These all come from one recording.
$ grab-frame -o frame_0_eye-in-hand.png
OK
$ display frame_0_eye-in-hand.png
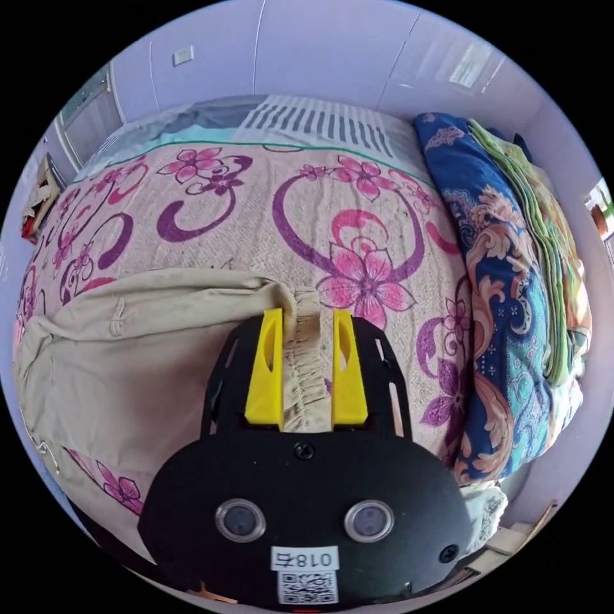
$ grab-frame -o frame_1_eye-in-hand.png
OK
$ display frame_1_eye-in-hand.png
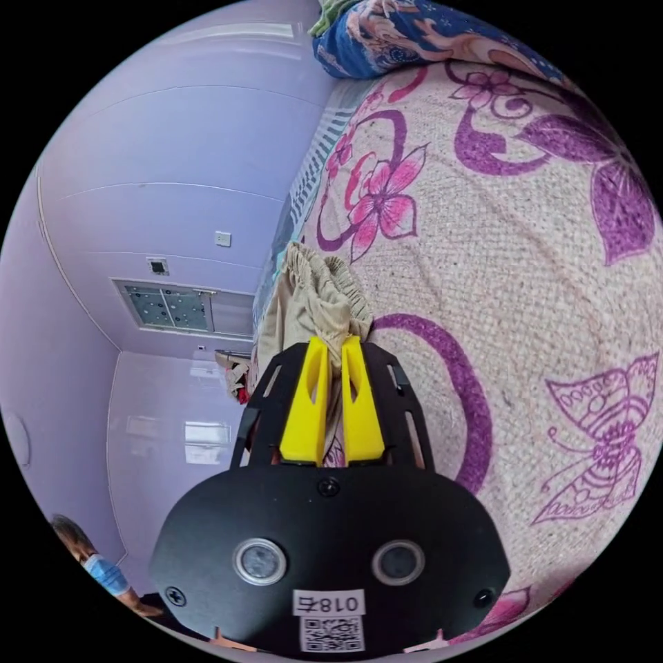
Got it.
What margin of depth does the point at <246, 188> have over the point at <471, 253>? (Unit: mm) 610 mm.
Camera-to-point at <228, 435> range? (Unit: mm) 2036 mm.
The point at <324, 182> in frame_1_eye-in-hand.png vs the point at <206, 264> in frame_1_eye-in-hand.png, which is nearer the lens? The point at <324, 182> in frame_1_eye-in-hand.png.
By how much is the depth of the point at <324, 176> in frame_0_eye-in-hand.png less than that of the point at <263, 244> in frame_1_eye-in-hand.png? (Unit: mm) 768 mm.
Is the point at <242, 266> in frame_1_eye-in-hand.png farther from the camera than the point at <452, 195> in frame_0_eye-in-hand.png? Yes.
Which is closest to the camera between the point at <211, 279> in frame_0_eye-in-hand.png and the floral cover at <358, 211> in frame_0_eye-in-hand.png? The point at <211, 279> in frame_0_eye-in-hand.png.
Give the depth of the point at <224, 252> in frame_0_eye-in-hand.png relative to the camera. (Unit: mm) 180 mm.
